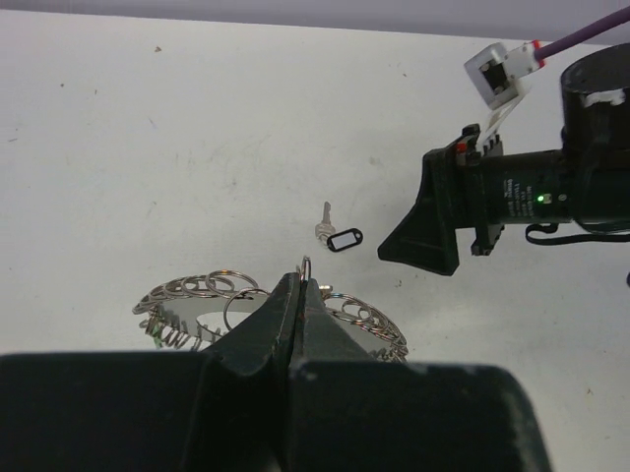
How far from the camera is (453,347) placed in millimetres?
450

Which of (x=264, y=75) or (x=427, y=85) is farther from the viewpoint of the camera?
(x=427, y=85)

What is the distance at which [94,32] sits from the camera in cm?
52.1

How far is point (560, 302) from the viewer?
1.650 ft

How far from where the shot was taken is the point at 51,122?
459 millimetres

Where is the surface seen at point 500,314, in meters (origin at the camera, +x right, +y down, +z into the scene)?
(0.233, 0.092, 0.479)

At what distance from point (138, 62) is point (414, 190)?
1.349ft

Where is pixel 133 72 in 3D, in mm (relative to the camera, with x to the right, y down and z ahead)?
(-238, -223, 509)

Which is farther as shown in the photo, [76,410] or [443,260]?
[443,260]

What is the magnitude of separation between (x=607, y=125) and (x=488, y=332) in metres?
0.303

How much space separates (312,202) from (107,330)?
0.880ft

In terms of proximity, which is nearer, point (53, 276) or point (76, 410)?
point (76, 410)

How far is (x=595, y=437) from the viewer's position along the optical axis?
1.451 ft

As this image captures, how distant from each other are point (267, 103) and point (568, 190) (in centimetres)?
39.2

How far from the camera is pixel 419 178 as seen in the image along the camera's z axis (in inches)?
21.11

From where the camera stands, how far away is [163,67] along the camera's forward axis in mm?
521

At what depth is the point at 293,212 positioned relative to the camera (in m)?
0.477
